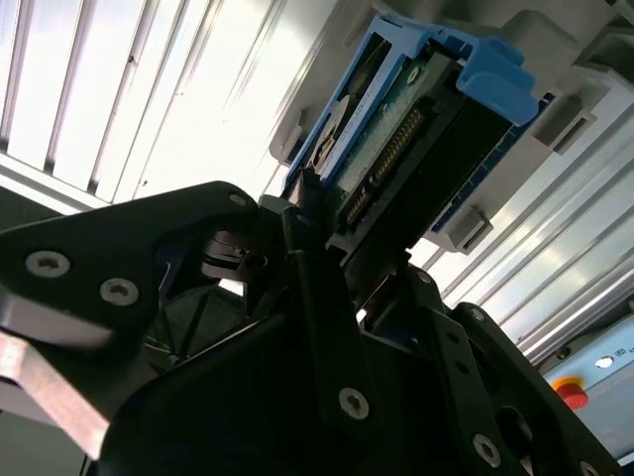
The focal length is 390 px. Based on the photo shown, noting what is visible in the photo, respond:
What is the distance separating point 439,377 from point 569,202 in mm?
352

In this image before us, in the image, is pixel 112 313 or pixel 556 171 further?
pixel 556 171

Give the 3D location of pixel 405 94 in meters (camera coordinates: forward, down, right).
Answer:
(0.119, -0.043, 0.027)

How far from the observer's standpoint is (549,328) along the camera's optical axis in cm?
44.2

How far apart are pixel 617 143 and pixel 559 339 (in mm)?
232

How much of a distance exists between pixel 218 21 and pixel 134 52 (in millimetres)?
72

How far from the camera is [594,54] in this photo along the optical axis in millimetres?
280

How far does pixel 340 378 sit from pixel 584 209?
38.8 cm

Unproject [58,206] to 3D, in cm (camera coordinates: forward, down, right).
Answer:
(37.5, -2.8, -24.7)

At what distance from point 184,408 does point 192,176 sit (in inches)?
12.71

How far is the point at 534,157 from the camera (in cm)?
32.9

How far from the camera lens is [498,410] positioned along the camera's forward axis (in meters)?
0.094

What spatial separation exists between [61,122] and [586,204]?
47.5 cm

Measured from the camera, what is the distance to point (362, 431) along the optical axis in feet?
0.198

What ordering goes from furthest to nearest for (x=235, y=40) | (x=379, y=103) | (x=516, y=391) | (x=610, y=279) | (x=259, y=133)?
1. (x=610, y=279)
2. (x=259, y=133)
3. (x=235, y=40)
4. (x=379, y=103)
5. (x=516, y=391)

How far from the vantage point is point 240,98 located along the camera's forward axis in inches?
12.58

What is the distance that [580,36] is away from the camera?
0.924 feet

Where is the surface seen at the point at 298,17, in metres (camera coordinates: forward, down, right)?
(0.286, -0.160, -0.012)

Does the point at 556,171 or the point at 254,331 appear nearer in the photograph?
the point at 254,331

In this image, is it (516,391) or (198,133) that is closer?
(516,391)

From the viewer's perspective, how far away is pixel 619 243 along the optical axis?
1.248 ft

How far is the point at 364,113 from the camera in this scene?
0.142m

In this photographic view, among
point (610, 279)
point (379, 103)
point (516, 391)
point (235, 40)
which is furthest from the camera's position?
point (610, 279)
